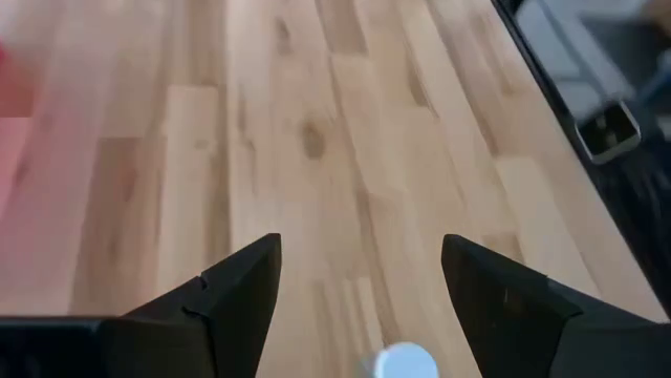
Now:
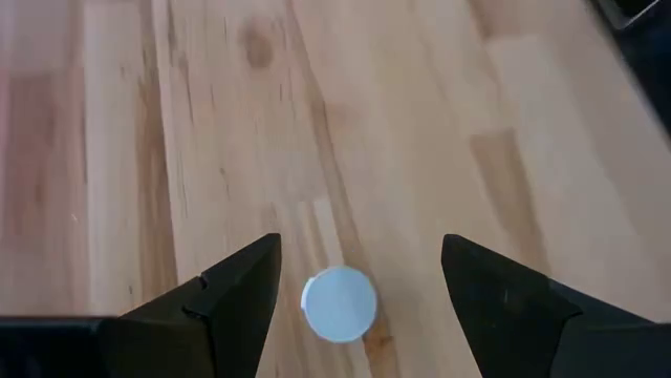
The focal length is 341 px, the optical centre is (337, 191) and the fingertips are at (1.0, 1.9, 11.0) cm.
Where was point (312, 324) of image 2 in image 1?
out of view
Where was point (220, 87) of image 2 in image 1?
[281, 171]
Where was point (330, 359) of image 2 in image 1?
out of view
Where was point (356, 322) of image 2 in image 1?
out of view
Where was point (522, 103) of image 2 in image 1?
[523, 212]
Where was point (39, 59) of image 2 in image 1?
[126, 126]
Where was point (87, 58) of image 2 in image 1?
[169, 131]
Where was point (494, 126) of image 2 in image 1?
[500, 227]
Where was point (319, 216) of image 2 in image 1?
[361, 294]
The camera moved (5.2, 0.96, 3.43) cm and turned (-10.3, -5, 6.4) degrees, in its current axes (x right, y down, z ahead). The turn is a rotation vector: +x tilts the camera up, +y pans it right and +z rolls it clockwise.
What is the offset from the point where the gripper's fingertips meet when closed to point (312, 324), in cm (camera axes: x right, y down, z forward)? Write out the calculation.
Same point in image 1: out of view, so can't triangulate
Estimated depth ≈ 12.1 cm
Right of the camera = (x - centre x) × depth / focal length = (312 - 337) × 12.1 / 341 = -0.9 cm
Down from the camera = (y - centre y) × depth / focal length = (324 - 191) × 12.1 / 341 = 4.7 cm
From the fingertips = (right, down, depth) - fingertips = (-0.9, 4.7, 12.1) - (1.0, 1.9, 11.0) = (-1.9, 2.8, 1.1) cm
Would the fingertips close on that exact spot? no
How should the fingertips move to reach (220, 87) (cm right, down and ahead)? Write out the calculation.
Same point in image 1: (281, 171)
Lens distortion: small
Without the rotation = (281, 171) rotated by (10.3, 5, -6.4) degrees = (305, 114)
Disparity in x = 305 - 220 = 85 px
Pixels from centre = 305 - 337 = -32 px
Depth = (focal length × move right - pixels from centre × move ahead) / disparity = (341 × 5.2 - (-32) × 3.43) / 85 = (1773.2 - (-109.76)) / 85 = 1882.96 / 85 = 22.2 cm
Right of the camera = (x - centre x) × depth / focal length = (220 - 337) × 22.2 / 341 = -7.6 cm
Down from the camera = (y - centre y) × depth / focal length = (87 - 191) × 22.2 / 341 = -6.8 cm
From the fingertips = (right, down, depth) - fingertips = (-7.6, -6.8, 22.2) - (1.0, 1.9, 11.0) = (-8.6, -8.7, 11.2) cm
Would the fingertips close on that exact spot? no
